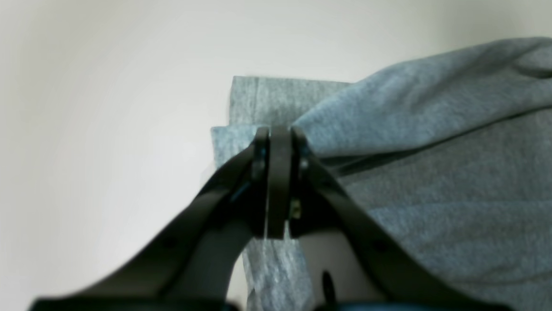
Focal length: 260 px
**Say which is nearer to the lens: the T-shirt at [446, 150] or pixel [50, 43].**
The T-shirt at [446, 150].

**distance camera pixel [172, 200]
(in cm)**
About 22.5 cm.

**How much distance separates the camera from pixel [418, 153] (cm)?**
About 19.6 cm.

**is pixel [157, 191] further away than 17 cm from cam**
Yes.

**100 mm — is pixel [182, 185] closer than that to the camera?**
No.

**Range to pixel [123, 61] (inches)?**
About 9.7 in.

